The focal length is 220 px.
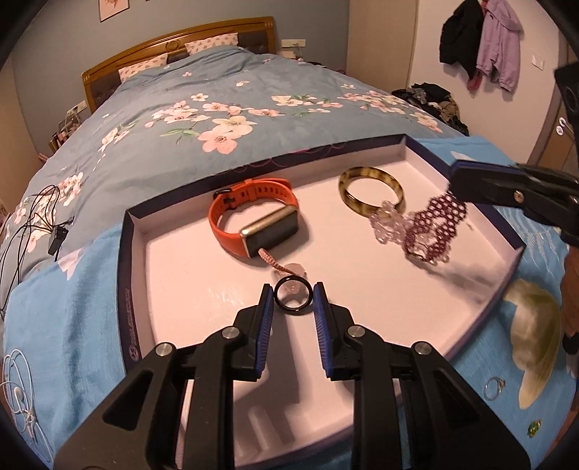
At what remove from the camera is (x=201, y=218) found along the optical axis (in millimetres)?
173

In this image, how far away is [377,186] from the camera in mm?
201

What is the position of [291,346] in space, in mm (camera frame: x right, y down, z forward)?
(0, 64, 115)

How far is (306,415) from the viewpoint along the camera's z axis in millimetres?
88

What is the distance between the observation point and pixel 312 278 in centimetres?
14.2

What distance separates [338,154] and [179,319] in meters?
0.19

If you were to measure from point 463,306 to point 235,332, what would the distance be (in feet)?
0.51

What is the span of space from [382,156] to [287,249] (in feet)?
0.51

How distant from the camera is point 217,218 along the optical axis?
0.17m

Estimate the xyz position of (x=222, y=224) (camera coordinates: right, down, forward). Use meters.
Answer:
(-0.055, -0.007, 0.170)

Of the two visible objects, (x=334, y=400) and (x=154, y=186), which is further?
(x=154, y=186)

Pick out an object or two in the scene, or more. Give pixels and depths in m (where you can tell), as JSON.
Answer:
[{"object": "orange smartwatch", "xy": [259, 226], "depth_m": 0.136}, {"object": "blue flowered blanket", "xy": [65, 307]}, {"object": "purple beaded bracelet", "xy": [432, 231]}, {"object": "black ring", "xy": [292, 297]}, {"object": "pink charm", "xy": [295, 268], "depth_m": 0.145}, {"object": "green gem", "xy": [534, 428]}]

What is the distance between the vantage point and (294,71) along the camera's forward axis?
3.081ft

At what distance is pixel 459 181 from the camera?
88 mm

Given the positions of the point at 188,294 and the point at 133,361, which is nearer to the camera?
the point at 133,361

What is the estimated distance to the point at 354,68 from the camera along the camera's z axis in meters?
1.87

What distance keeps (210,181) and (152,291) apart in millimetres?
96

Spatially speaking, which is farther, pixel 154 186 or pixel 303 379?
pixel 154 186
